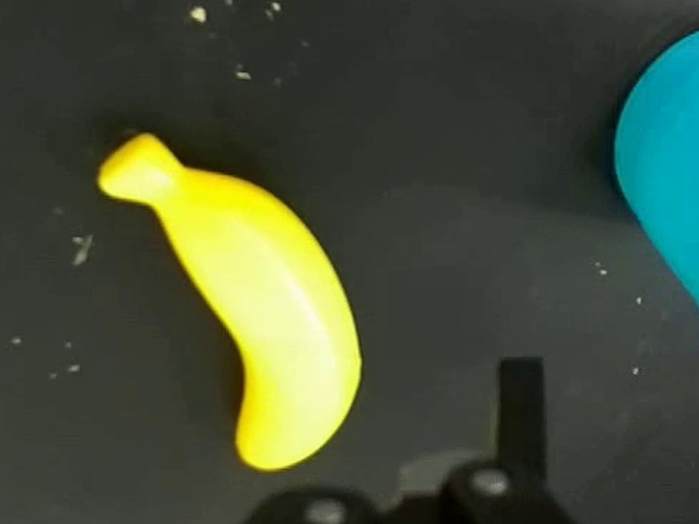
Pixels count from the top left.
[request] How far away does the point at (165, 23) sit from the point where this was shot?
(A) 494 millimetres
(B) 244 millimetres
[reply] B
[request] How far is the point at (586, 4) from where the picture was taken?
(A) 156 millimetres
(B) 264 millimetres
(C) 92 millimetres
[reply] B
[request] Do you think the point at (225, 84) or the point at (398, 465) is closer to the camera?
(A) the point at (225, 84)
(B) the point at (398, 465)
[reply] A
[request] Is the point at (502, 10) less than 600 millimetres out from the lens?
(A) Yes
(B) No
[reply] A
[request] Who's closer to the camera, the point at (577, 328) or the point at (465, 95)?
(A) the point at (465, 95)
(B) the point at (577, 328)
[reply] A
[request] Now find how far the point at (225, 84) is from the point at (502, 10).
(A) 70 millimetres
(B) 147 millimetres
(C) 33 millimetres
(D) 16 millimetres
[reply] A
